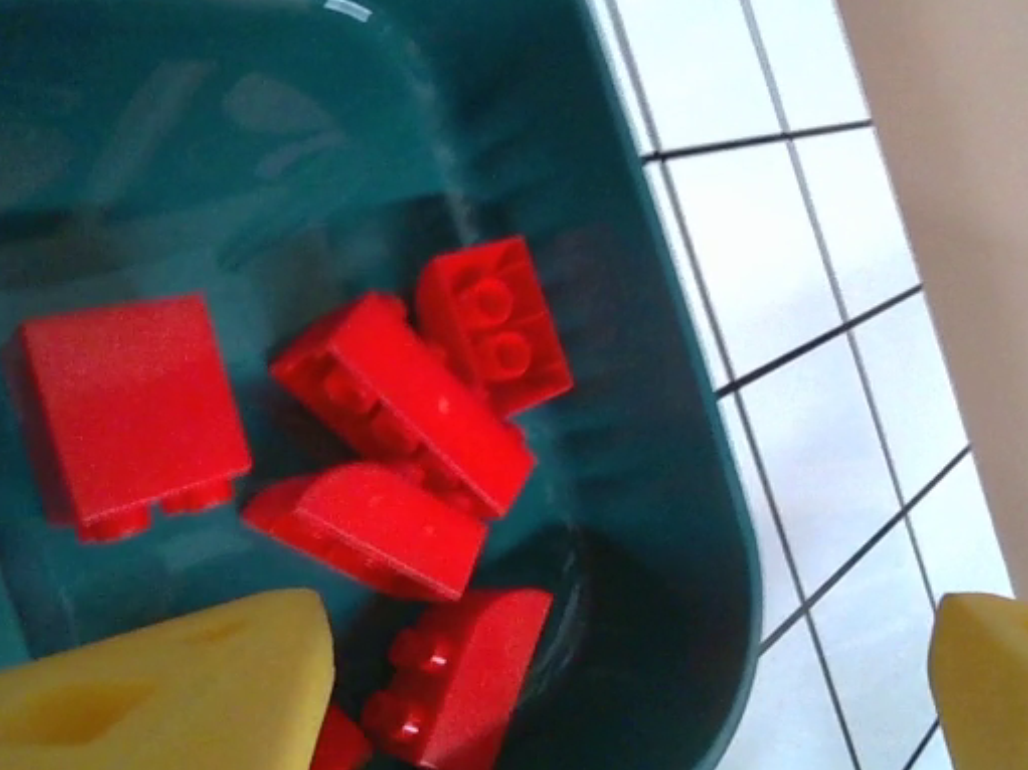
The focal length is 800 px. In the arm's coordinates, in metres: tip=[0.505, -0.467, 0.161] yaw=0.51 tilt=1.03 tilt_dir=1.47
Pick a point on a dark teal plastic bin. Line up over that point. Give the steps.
Dark teal plastic bin: pixel (280, 75)
Where the gripper would land: (233, 614)
Offset right in the picture ≈ -0.011 m (measured parallel to the ground, though from here the point appears right of the landing spot)
Offset up in the picture ≈ 0.140 m
Picture right, in the arm's axes = (cos(yaw), sin(yaw)) = (cos(0.51), sin(0.51)) = (0.873, 0.488)
Picture up, in the arm's axes = (-sin(yaw), cos(yaw)) = (-0.488, 0.873)
Move = offset right × picture right + offset up × picture up = -0.011 × (0.873, 0.488) + 0.140 × (-0.488, 0.873) = (-0.078, 0.117) m
New position = tip + move = (0.505, -0.467) + (-0.078, 0.117) = (0.427, -0.350) m
Length of the move = √((-0.078)² + 0.117²) = 0.141 m
Lined up to begin with (within 0.02 m)? 0.141 ≥ 0.02, so no
